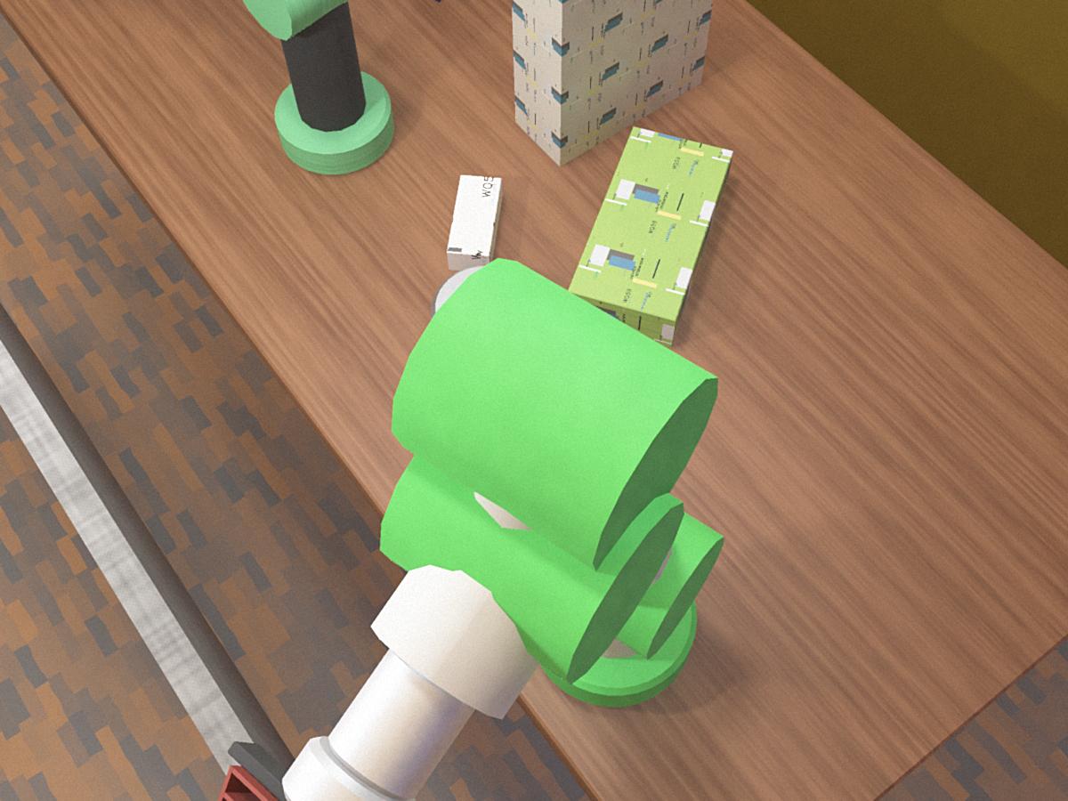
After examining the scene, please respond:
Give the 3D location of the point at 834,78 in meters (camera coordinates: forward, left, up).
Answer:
(1.136, -0.278, 0.298)

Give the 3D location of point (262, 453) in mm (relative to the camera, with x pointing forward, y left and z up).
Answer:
(1692, 374, -73)

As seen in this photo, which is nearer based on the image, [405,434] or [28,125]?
[405,434]

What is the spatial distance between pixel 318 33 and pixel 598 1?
22.2 cm

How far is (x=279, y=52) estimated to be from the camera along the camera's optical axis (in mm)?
1159

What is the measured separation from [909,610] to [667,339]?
0.28 m

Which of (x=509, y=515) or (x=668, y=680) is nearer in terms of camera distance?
(x=509, y=515)

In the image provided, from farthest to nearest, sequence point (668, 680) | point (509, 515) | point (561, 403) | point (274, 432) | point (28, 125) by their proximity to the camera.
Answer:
1. point (28, 125)
2. point (274, 432)
3. point (668, 680)
4. point (509, 515)
5. point (561, 403)

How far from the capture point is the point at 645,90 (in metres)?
1.08

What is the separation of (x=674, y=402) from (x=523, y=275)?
0.08 m

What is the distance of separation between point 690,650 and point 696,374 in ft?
1.40

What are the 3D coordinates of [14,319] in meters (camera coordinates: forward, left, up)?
(1.807, 0.766, 0.119)

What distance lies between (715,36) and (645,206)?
25.5 cm

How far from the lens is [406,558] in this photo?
1.655 feet

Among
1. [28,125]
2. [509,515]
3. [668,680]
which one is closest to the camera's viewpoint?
[509,515]

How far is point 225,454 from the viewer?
66.62 inches

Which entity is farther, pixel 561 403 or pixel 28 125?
pixel 28 125

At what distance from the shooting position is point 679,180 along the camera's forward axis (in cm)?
102.5

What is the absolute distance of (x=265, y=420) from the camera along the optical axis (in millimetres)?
1718

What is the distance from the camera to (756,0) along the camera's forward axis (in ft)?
5.37

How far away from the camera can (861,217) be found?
1.05m

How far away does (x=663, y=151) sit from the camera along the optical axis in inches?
40.97

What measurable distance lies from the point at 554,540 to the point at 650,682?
387 millimetres
